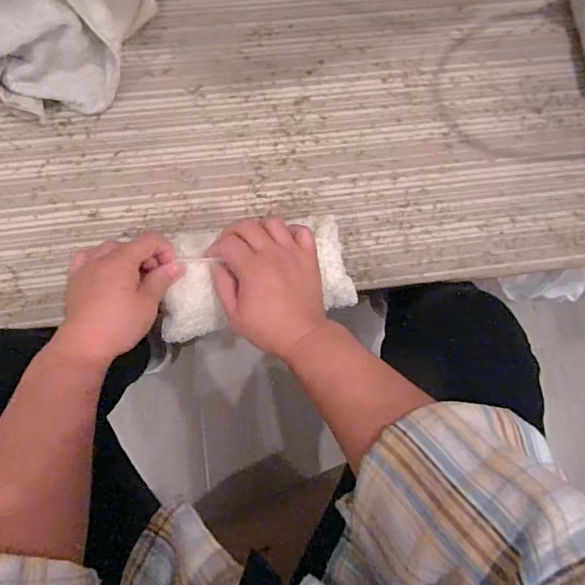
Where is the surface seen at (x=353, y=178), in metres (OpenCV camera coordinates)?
(0.062, -0.120, 0.475)

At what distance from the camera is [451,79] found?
48.9 cm

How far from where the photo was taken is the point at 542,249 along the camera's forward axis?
49.0cm

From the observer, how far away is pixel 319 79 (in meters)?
0.475

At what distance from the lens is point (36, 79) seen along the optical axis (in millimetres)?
416

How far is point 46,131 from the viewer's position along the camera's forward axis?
1.467 ft

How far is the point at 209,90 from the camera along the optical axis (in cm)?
46.4

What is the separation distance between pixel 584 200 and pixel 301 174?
0.998 ft

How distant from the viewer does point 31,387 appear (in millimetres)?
315

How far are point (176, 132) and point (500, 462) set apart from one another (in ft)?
1.298

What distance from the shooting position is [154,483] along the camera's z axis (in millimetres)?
843

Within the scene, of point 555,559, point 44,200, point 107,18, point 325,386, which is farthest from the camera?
point 44,200

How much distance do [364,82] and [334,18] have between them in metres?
0.080

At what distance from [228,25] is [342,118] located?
6.24 inches

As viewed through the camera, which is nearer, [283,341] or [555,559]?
[555,559]

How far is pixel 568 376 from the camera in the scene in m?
0.950

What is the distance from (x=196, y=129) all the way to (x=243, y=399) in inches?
21.62

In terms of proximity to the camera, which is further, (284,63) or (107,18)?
(284,63)

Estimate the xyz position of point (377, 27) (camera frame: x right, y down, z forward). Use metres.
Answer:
(0.094, -0.293, 0.485)

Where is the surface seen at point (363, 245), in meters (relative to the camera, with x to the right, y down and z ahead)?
(0.072, -0.050, 0.474)

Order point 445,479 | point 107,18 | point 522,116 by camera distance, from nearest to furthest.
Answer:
point 445,479 → point 107,18 → point 522,116

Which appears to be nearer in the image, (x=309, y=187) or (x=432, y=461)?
(x=432, y=461)

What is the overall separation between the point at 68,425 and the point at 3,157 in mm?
289
